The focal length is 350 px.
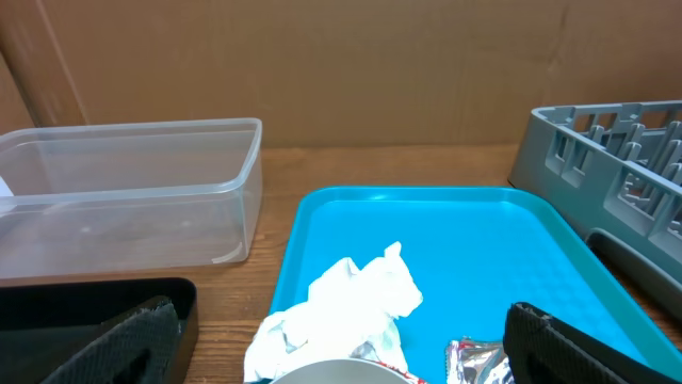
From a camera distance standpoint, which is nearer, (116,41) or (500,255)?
(500,255)

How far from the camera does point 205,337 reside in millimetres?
286

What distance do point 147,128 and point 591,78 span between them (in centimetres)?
68.4

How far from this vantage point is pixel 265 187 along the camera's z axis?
50.4 cm

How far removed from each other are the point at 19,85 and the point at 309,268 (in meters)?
0.661

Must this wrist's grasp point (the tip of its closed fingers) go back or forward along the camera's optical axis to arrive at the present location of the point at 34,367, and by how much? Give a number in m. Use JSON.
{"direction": "back", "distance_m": 0.038}

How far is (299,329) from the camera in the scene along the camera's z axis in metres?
0.242

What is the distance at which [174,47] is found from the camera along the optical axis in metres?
0.560

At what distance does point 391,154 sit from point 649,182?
35.4 cm

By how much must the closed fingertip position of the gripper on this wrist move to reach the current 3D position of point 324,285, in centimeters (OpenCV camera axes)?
(-1.3, 3.6, 16.7)

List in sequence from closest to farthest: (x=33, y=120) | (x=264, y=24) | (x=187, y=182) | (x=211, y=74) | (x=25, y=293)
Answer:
(x=25, y=293), (x=187, y=182), (x=264, y=24), (x=211, y=74), (x=33, y=120)

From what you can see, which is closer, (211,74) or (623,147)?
(623,147)

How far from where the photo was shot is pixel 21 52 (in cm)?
58.4

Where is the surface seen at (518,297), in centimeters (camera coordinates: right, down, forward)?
(16.0, 9.5, 31.3)

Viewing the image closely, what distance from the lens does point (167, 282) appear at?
0.281 metres

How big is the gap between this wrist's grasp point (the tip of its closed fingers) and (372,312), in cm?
16.0

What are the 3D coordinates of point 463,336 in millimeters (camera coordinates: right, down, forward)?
(97, 116, 278)

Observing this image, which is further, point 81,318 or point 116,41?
point 116,41

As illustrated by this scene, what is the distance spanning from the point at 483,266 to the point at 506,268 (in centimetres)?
2.3

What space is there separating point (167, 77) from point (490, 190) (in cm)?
54.3

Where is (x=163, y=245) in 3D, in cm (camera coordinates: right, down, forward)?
(-17.8, 5.2, 34.1)

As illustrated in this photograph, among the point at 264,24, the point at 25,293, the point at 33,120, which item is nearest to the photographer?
the point at 25,293

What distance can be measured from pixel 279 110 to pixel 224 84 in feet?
0.332

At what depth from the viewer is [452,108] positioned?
59.4cm

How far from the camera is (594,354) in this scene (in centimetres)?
6.5

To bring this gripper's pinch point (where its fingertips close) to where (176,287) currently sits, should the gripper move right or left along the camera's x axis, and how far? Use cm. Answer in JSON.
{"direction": "left", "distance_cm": 13.6}

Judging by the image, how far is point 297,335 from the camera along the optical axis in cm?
23.9
